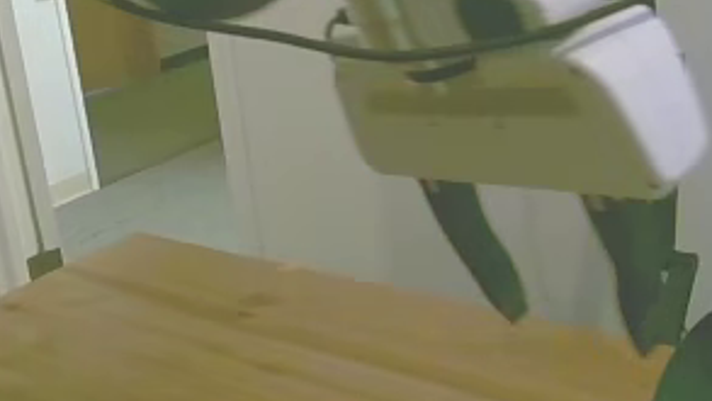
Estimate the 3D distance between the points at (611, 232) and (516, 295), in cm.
11.3
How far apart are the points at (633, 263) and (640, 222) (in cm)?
1.9
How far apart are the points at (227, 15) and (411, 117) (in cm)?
14.4
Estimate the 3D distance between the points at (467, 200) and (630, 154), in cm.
13.6
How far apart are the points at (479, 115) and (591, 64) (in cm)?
8.3
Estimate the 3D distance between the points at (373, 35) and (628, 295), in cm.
16.7
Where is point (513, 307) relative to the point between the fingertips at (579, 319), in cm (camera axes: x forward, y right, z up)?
3.1, -2.6, 0.0
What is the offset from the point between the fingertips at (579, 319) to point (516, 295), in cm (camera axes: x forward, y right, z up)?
3.2, -2.5, 0.7
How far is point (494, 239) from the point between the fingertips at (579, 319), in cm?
6.0
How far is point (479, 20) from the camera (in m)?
0.39
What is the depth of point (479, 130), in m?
0.45
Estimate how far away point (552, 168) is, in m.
0.42
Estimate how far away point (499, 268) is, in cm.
52.0
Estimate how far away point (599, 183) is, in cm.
41.4
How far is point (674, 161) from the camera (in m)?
0.38
